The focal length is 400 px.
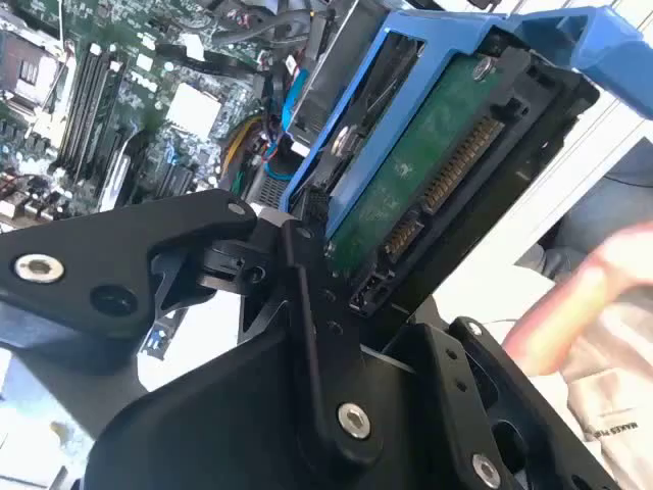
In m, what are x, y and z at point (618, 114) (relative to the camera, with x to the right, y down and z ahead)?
(0.327, -0.144, 0.445)

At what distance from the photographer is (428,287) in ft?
0.346

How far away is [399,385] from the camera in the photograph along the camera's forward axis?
8.7 centimetres

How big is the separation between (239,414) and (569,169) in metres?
0.531

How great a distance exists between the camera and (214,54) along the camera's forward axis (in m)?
0.294

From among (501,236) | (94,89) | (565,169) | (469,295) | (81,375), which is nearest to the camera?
(81,375)

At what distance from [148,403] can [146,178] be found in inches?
17.63

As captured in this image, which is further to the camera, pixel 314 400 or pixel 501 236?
pixel 501 236

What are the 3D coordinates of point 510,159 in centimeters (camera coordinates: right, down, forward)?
(4.0, -1.8, 8.7)

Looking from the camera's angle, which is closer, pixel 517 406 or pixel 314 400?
pixel 314 400

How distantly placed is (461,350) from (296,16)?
0.191 m

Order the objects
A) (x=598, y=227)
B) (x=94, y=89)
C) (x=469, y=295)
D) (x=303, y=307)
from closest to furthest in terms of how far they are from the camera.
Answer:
(x=303, y=307) < (x=94, y=89) < (x=469, y=295) < (x=598, y=227)

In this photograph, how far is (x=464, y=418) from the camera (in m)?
0.077

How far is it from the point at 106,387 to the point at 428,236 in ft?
0.244

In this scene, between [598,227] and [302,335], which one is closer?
[302,335]

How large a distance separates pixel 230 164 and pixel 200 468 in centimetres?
33.9

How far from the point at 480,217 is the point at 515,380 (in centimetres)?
4.3

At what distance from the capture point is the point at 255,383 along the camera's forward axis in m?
0.070

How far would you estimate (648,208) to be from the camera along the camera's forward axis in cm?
66.4

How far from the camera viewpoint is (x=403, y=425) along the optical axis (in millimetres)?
78

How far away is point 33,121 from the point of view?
16.61 inches

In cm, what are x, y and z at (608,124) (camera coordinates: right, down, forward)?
(32.0, -13.6, 45.1)

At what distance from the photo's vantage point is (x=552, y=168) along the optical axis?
1.570 feet
